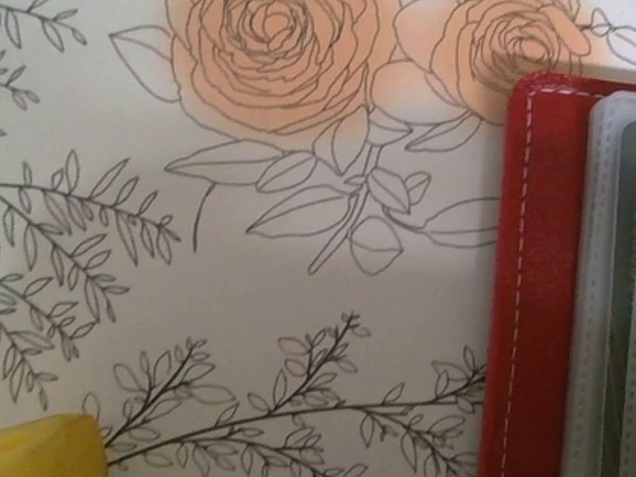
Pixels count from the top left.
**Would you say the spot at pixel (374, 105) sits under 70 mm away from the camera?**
no

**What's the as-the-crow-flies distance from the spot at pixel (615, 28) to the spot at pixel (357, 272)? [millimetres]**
approx. 64 mm

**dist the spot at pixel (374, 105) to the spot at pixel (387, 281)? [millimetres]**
approx. 31 mm

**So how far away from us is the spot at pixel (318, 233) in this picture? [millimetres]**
approx. 102 mm

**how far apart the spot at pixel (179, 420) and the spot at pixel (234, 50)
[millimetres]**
approx. 63 mm

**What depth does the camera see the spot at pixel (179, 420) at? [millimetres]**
approx. 102 mm

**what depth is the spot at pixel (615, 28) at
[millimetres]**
approx. 100 mm

